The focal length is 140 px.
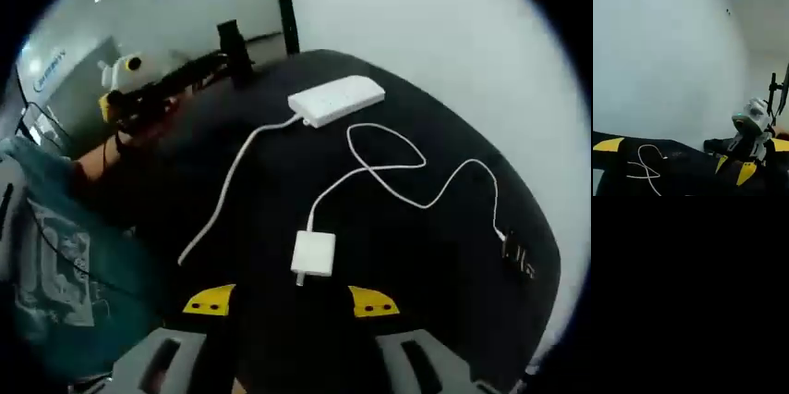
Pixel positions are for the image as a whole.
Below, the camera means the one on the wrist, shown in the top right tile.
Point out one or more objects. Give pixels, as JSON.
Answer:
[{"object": "monitor", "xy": [785, 80]}]

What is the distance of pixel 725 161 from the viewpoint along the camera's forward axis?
12.10 inches

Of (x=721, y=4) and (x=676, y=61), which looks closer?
(x=676, y=61)

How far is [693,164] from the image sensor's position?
0.575m

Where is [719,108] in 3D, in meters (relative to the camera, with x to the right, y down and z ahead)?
(0.345, 0.122, 1.586)

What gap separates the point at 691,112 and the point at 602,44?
0.848 metres

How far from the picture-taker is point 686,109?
1.069 metres

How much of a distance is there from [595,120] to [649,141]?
0.330 metres

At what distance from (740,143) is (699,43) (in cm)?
94.6

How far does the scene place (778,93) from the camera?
222.2cm

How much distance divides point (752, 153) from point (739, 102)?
6.792ft

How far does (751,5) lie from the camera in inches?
55.60

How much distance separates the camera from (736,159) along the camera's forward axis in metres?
0.310

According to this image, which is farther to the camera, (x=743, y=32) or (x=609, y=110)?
(x=743, y=32)

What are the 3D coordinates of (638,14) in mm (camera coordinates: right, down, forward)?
(-285, -434, 580)

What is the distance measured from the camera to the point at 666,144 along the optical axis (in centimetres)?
81.5

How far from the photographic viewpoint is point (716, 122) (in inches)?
61.61

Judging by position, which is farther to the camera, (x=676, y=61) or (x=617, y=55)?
(x=676, y=61)
